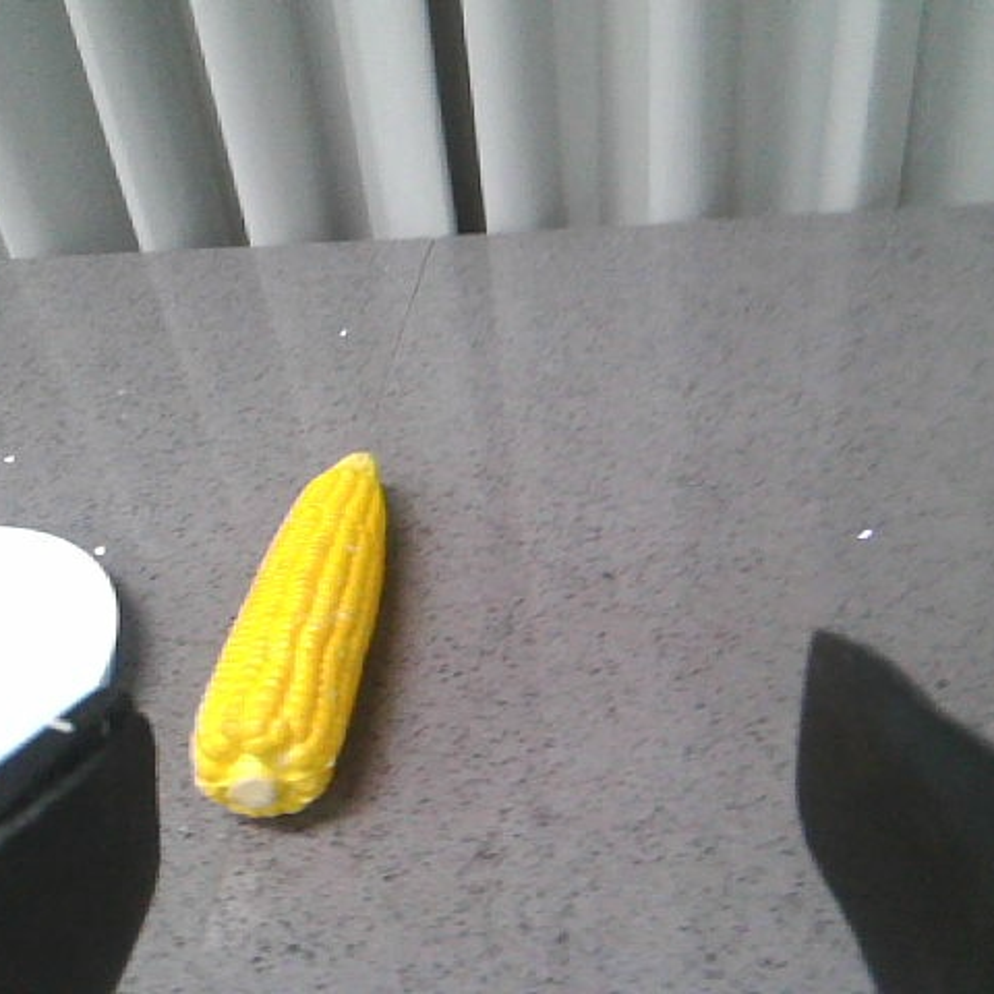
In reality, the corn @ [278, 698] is 1.8 in wide.
